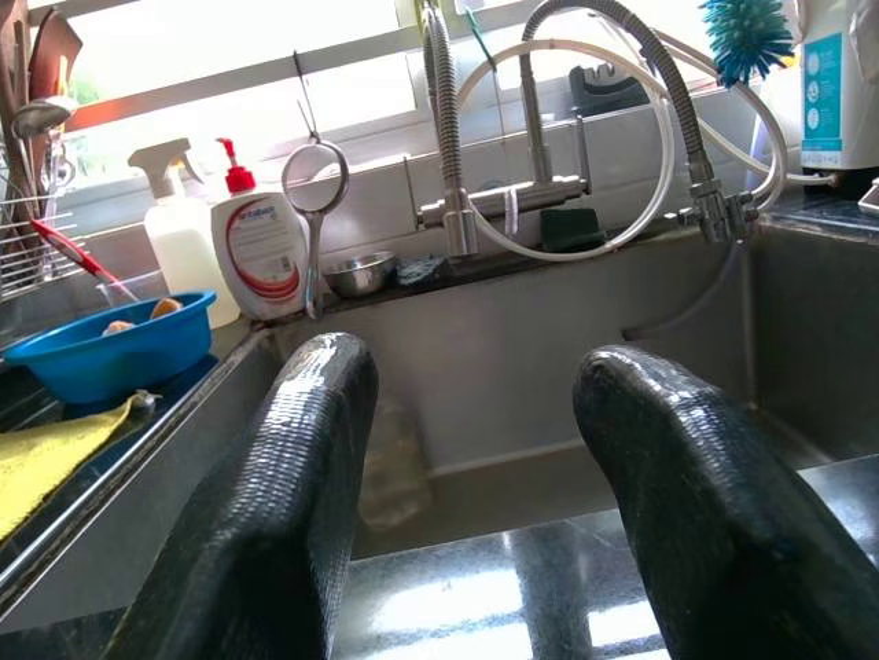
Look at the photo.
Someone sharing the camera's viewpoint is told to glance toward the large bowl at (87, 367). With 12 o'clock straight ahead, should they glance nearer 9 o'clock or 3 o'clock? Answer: 9 o'clock
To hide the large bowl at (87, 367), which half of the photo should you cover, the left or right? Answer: left
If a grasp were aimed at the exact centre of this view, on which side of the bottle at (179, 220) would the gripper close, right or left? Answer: right
